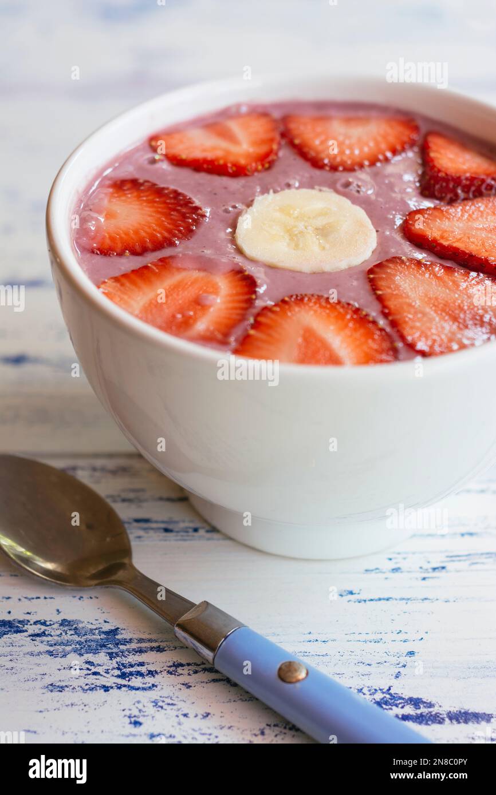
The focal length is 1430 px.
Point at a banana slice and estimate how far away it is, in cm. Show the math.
Pixel: (306, 231)
Edges: (237, 226), (376, 236)
Size in pixels = √((376 − 237)² + (236 − 226)²) = 139 px
Actual size ≈ 3.1 cm
Distance from the camera = focal length × actual size / size in pixels = 1430 × 3.1 / 139 = 31.9 cm
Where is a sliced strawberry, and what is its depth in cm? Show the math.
Pixel: (315, 334)
Edges: (248, 330), (390, 338)
Size in pixels = √((390 − 248)² + (338 − 330)²) = 142 px
Actual size ≈ 2.8 cm
Distance from the camera = focal length × actual size / size in pixels = 1430 × 2.8 / 142 = 28.2 cm
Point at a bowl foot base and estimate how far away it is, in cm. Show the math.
Pixel: (302, 535)
Edges: (198, 513), (407, 536)
Size in pixels = √((407 − 198)² + (536 − 513)²) = 210 px
Actual size ≈ 4.7 cm
Distance from the camera = focal length × actual size / size in pixels = 1430 × 4.7 / 210 = 32.0 cm
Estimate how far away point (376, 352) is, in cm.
28.5
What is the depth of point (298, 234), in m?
0.32
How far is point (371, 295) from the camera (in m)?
0.30
